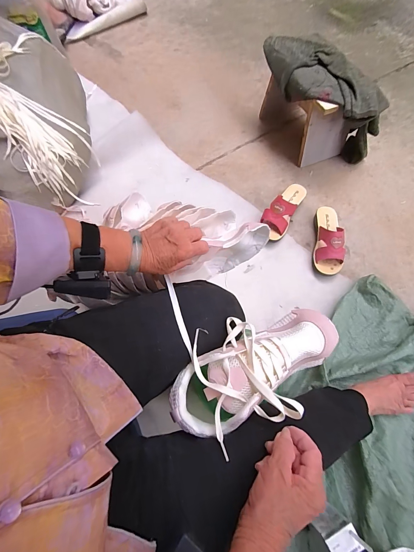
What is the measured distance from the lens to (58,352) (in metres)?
0.297

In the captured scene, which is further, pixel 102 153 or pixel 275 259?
pixel 102 153

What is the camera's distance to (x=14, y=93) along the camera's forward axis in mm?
768

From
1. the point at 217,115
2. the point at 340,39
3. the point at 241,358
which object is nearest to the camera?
the point at 241,358

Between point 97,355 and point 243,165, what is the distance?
85.2 cm

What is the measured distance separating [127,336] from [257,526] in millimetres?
233

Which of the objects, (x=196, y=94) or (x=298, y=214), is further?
(x=196, y=94)

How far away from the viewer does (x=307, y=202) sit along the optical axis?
888 mm

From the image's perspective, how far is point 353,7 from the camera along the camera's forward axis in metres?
1.348

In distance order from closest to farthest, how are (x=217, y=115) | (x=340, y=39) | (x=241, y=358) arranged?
(x=241, y=358) < (x=217, y=115) < (x=340, y=39)

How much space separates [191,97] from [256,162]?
43.4 cm

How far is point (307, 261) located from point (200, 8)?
57.95 inches

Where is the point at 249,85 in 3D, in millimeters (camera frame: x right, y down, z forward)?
(178, -805, 1148)

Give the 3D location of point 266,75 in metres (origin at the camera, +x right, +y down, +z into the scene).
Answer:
(0.255, -0.863, 1.169)

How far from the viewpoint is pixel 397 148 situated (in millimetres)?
972

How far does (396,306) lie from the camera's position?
703 millimetres

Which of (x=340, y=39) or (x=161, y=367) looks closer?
(x=161, y=367)

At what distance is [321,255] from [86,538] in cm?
74.9

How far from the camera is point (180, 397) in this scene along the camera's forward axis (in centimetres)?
35.0

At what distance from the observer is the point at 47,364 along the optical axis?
0.248 metres

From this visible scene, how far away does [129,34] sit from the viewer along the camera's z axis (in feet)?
4.266

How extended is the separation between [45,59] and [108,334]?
980 millimetres

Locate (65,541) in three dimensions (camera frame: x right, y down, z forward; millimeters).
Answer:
(-95, 178, 181)
